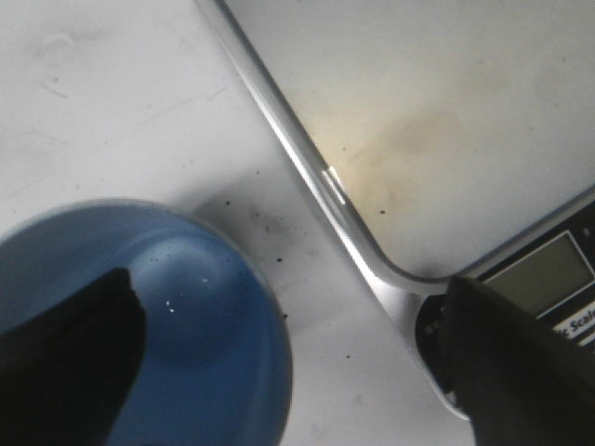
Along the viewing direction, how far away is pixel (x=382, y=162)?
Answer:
about 146 millimetres
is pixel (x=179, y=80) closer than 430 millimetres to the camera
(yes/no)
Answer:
yes
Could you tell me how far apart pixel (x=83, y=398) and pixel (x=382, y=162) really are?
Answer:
about 103 millimetres
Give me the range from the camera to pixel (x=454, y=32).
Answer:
about 149 millimetres
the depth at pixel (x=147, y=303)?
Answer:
about 174 millimetres
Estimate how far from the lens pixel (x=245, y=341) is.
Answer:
about 171 millimetres
